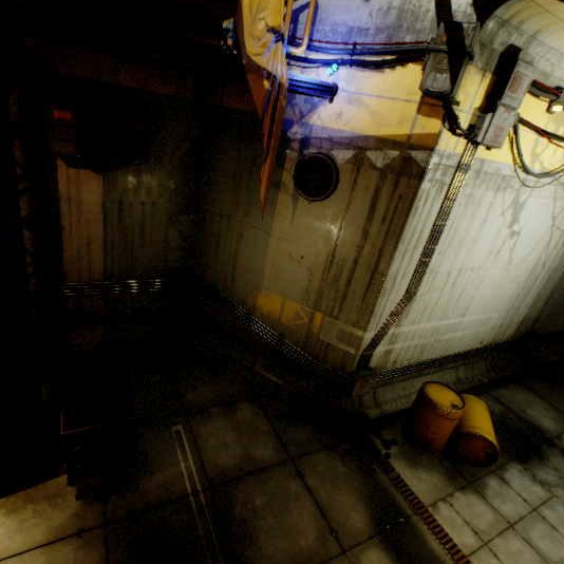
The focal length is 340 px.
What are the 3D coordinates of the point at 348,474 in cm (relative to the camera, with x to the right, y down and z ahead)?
(114, 337, 610)

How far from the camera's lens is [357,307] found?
642cm

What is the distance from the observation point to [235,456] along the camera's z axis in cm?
588

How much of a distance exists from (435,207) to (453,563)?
538cm

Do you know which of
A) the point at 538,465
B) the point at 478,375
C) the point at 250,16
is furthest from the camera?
the point at 478,375

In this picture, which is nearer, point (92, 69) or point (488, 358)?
point (92, 69)

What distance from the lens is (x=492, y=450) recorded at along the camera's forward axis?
664 cm

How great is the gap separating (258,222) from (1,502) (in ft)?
19.1

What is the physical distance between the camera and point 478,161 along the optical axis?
5.72 m

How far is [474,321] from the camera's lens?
8.45 meters

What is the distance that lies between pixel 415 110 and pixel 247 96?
9.51 ft

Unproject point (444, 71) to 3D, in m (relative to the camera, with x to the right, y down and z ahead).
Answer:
(2.10, -2.75, 4.47)

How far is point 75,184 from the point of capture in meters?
5.97

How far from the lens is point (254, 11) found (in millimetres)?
4460

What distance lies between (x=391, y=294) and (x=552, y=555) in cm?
470

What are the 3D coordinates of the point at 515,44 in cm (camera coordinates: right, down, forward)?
(327, -333, 487)

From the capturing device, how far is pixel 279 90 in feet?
16.1

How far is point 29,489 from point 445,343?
8387 mm

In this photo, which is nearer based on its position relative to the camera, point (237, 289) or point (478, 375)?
point (237, 289)

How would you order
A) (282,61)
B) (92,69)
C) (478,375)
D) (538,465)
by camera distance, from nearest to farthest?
(282,61) < (92,69) < (538,465) < (478,375)

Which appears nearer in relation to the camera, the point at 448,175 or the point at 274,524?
the point at 274,524

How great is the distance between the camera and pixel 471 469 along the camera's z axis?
6.84m

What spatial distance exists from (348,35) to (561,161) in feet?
16.4
